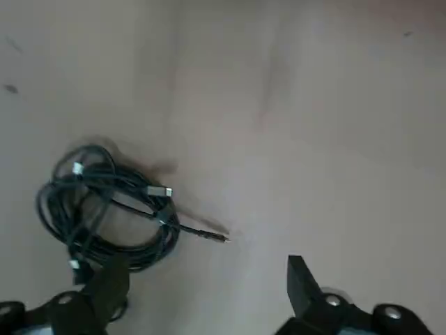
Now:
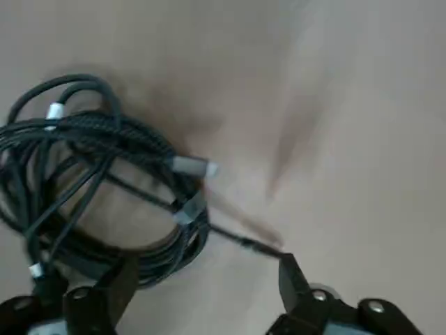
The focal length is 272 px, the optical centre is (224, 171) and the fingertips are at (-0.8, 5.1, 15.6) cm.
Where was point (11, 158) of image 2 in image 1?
[56, 198]
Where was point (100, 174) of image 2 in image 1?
[107, 200]
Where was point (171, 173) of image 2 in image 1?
[148, 196]
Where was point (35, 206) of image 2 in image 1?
[71, 224]
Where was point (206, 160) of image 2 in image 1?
[165, 187]
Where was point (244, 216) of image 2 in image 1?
[200, 217]
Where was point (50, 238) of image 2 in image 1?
[80, 243]
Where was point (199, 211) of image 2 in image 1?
[168, 217]
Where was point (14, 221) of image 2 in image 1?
[60, 236]
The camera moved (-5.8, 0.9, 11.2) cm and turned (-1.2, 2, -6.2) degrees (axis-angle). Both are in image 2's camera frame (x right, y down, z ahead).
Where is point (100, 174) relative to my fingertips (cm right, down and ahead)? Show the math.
Same point in image 1: (107, 200)
Lens distortion: small
With the camera's turn undone = (107, 200) rotated by (1.2, -2, 6.2) degrees = (94, 181)
Shift in y = 181 − 174 = 7 px, too small to triangulate
Depth ≈ 18.4 cm
Right of the camera = (x − centre x) × depth ÷ focal length = (100 − 224) × 18.4 ÷ 272 = -8.4 cm
Down from the camera = (y − centre y) × depth ÷ focal length = (174 − 171) × 18.4 ÷ 272 = 0.2 cm
Offset = (right, down, depth) − fingertips = (-8.4, 0.2, 18.4) − (-0.8, 5.1, 15.6) = (-7.6, -4.9, 2.8) cm
Would closing now pinch that exact spot? no
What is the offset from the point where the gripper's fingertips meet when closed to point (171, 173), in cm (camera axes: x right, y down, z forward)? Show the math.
Same point in image 1: (148, 196)
Lens distortion: small
With the camera's turn undone = (148, 196) rotated by (1.2, -2, 6.2) degrees = (136, 182)
Shift in x = 136 − 171 = -35 px
Pixels from centre = 136 − 224 = -88 px
Depth = (focal length × move right − pixels from centre × move ahead) ÷ shift = (272 × (-5.8) − (-88) × 11.2) ÷ (-35) = (-1577.6 − (-985.6)) ÷ (-35) = -592 ÷ (-35) = 16.9 cm
Right of the camera = (x − centre x) × depth ÷ focal length = (171 − 224) × 16.9 ÷ 272 = -3.3 cm
Down from the camera = (y − centre y) × depth ÷ focal length = (173 − 171) × 16.9 ÷ 272 = 0.1 cm
Offset = (right, down, depth) − fingertips = (-3.3, 0.1, 16.9) − (-0.8, 5.1, 15.6) = (-2.5, -5.0, 1.3) cm
Would closing now pinch that exact spot? no
